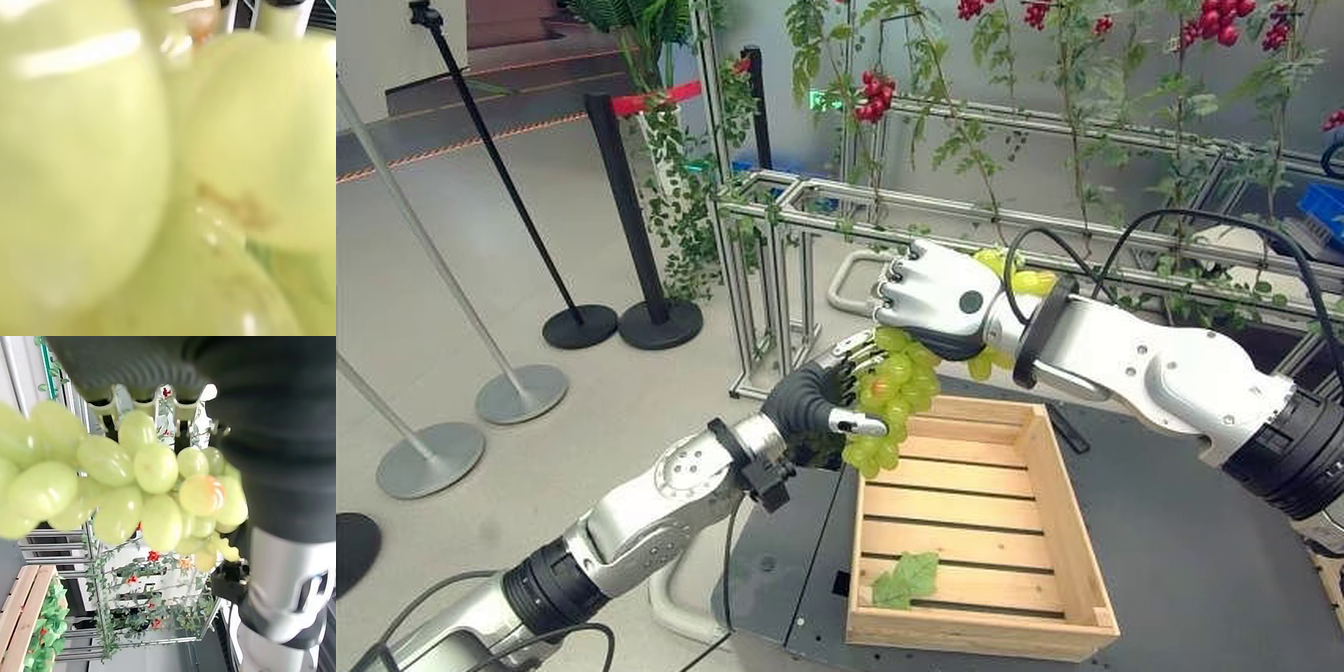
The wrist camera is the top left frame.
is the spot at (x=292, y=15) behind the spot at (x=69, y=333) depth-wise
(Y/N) Y
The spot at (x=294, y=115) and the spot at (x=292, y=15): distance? Approx. 5.3cm
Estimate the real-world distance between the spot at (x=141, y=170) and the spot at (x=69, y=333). Approx. 2.8cm
